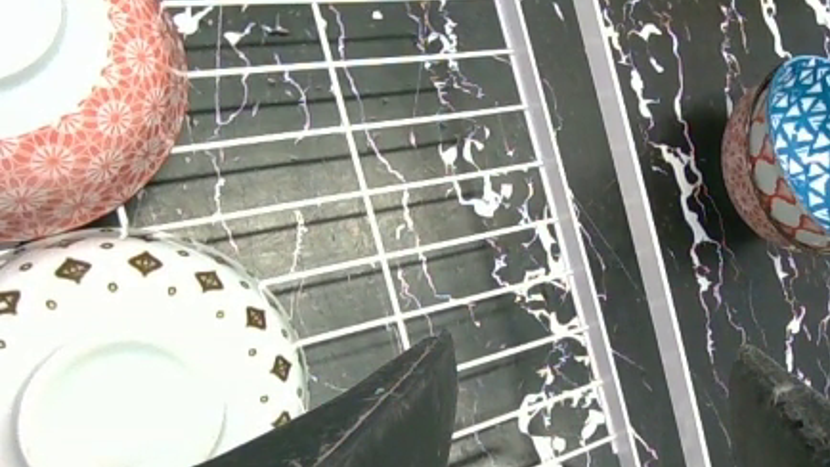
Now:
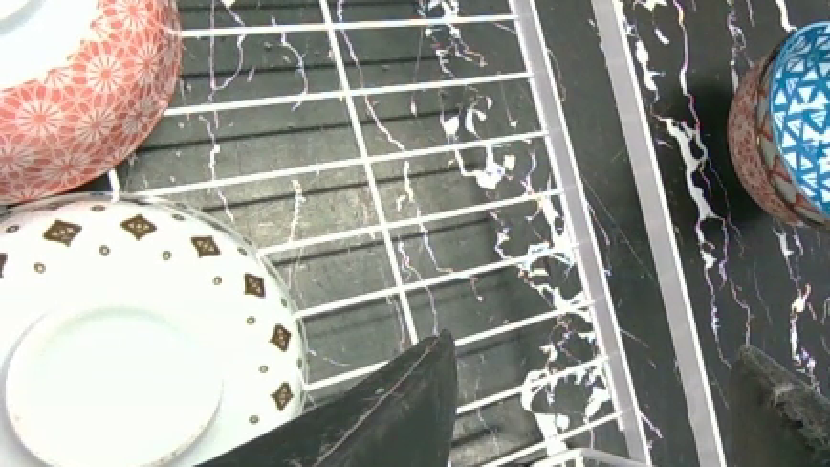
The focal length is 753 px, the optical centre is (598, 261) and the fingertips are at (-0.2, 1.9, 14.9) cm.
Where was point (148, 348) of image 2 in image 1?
[153, 380]
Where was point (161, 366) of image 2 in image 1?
[166, 397]
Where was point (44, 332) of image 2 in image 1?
[56, 367]
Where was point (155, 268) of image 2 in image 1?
[161, 303]
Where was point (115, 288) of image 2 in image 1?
[123, 323]
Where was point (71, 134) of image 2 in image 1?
[82, 175]
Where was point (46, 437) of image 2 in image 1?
[54, 463]
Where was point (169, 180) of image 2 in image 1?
[176, 213]
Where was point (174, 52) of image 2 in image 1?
[181, 93]
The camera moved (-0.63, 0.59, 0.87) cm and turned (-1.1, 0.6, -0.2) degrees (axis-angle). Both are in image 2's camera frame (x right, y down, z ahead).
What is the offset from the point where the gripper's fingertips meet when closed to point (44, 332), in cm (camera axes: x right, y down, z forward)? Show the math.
In image 1: (56, 367)
Lens distortion: too large to triangulate
Depth by eye: about 18.6 cm
Right of the camera: about -13.9 cm
Down from the camera: about 1.8 cm
From the fingertips = (right, down, depth) - fingertips = (-13.9, 1.8, 18.6) - (-0.2, 1.9, 14.9) = (-13.7, -0.1, 3.7) cm
Between the fingers? no
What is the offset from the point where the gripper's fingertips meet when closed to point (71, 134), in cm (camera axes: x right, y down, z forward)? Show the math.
In image 1: (82, 175)
Lens distortion: small
Corrected for the turn = (82, 175) rotated by (1.1, -0.6, 0.2) degrees = (69, 158)
Shift in y = 158 - 134 = 24 px
Pixels from centre = 158 - 261 = -103 px
Depth = (focal length * move down - pixels from centre * move ahead) / shift = (753 * 0.59 - (-103) * 0.87) / 24 = (444.27 - (-89.61)) / 24 = 533.88 / 24 = 22.2 cm
Right of the camera: about -15.8 cm
Down from the camera: about -3.8 cm
From the fingertips = (right, down, depth) - fingertips = (-15.8, -3.8, 22.2) - (-0.2, 1.9, 14.9) = (-15.6, -5.7, 7.3) cm
Between the fingers? no
